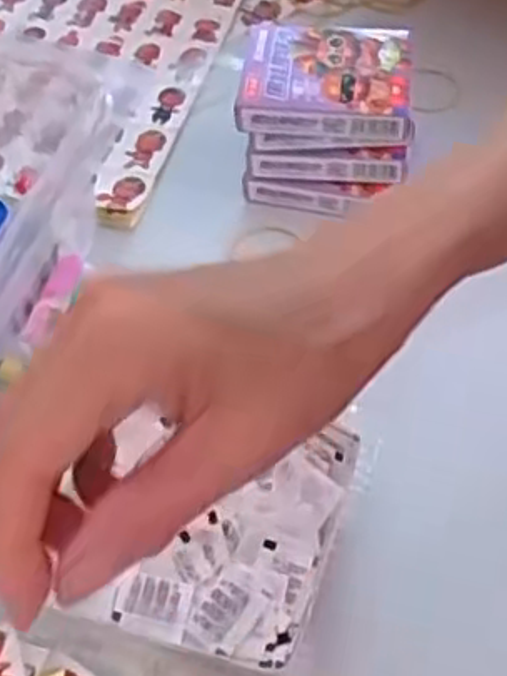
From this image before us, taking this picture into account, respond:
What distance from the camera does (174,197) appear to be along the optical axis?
591mm

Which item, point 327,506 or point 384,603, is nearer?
point 327,506

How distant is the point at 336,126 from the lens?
50.6 cm

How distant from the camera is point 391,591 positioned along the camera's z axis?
0.594 m

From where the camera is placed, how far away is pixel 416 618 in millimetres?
593

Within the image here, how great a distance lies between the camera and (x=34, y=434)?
0.831ft

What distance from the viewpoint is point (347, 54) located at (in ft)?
1.710

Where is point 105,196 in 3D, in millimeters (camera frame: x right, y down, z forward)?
(-89, -86, 591)

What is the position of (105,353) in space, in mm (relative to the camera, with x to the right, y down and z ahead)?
(-37, 3, 254)

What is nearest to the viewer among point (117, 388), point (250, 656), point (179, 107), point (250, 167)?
point (117, 388)

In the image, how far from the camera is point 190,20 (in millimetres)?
691

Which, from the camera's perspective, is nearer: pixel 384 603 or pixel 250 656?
pixel 250 656

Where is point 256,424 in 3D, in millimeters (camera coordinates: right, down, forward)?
(1, 22, 264)

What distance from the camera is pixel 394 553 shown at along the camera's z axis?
0.597 meters

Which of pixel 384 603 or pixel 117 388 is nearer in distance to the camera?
pixel 117 388

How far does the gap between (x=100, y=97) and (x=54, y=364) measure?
428 mm

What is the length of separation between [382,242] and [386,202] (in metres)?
0.015

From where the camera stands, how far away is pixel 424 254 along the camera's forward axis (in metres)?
0.285

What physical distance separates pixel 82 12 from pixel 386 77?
0.972ft

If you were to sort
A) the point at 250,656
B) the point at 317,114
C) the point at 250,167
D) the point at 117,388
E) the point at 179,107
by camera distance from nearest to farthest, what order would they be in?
the point at 117,388 → the point at 250,656 → the point at 317,114 → the point at 250,167 → the point at 179,107

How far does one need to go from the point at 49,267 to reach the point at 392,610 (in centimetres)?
28.4

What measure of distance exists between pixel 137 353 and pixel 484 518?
39.5 centimetres

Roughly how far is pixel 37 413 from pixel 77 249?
10.82 inches
